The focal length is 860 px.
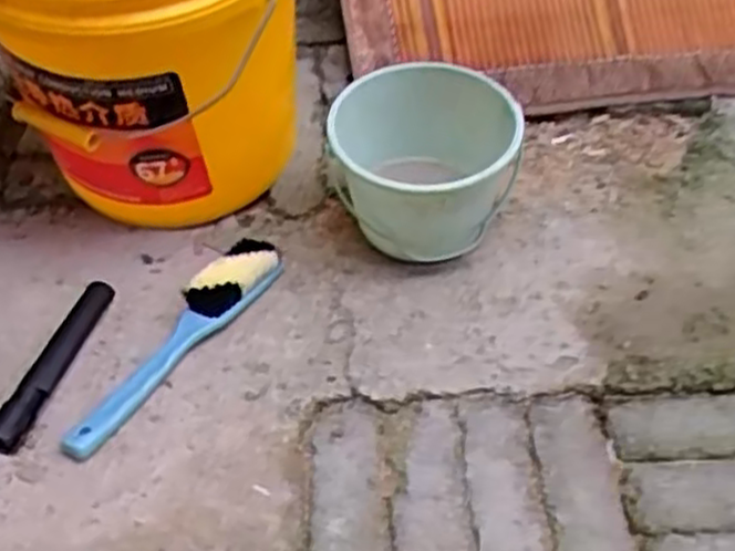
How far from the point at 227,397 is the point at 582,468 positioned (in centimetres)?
26.6

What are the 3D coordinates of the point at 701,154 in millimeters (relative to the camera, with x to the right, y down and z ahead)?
(333, -121, 848)

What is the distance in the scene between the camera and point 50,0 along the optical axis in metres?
0.567

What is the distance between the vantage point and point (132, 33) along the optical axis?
0.601 meters

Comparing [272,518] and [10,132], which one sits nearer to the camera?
[272,518]

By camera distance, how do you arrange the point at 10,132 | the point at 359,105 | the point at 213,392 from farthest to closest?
1. the point at 10,132
2. the point at 359,105
3. the point at 213,392

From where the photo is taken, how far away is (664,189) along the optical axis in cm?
82.3

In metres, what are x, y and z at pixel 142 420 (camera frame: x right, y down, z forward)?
(-0.164, 0.106, 0.629)

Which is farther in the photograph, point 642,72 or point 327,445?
point 642,72

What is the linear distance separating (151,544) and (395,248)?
303mm

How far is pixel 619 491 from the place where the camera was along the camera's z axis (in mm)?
595

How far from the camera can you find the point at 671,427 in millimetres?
626

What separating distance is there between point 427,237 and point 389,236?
3.3cm

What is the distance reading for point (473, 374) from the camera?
0.652m

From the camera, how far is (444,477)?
23.45 inches

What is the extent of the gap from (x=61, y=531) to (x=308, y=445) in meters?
0.172

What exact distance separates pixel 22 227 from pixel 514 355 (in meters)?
0.464

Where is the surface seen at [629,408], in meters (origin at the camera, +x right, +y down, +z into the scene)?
(0.196, 0.100, 0.638)

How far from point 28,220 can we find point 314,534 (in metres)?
0.425

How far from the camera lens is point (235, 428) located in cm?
62.8

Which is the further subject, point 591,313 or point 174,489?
point 591,313

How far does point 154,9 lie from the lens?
1.934ft

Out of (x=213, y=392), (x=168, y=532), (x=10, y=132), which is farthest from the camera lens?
(x=10, y=132)
